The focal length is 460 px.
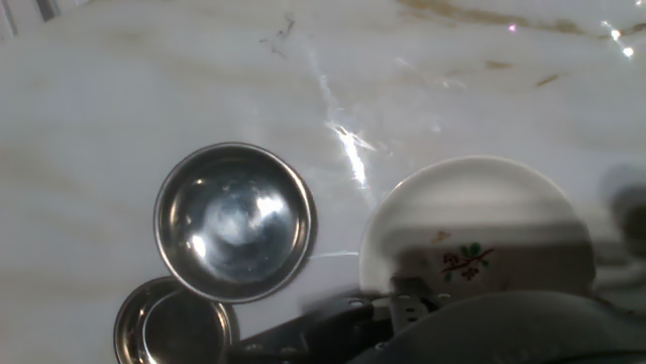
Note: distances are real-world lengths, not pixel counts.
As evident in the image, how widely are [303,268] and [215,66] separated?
11.4cm

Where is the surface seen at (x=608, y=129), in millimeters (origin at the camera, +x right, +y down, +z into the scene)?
(133, -26, 219)

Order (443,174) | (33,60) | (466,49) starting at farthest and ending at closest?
(33,60) > (466,49) > (443,174)

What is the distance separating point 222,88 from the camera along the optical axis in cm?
23.8

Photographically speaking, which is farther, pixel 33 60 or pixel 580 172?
pixel 33 60

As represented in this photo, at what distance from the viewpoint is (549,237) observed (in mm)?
203

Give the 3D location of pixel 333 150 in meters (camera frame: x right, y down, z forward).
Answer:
(0.002, -0.017, 0.231)

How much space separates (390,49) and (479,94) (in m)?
0.050

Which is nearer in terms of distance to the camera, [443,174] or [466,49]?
[443,174]

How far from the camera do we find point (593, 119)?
220 mm

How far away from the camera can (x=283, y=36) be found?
23.5cm

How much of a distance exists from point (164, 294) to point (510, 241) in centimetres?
16.9

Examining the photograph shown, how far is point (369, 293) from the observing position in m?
0.205

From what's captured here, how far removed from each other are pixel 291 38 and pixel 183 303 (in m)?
0.145

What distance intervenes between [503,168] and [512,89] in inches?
1.93

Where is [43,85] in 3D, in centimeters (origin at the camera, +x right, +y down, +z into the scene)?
(-15.4, -5.3, 24.7)

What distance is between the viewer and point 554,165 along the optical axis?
221 mm

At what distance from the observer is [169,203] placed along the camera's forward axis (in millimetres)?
231

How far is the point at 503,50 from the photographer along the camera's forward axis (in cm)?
22.5

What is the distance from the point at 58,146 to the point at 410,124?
186 millimetres

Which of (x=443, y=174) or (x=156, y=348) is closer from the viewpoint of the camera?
(x=443, y=174)

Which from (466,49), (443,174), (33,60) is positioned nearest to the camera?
(443,174)

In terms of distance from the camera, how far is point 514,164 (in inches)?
7.72
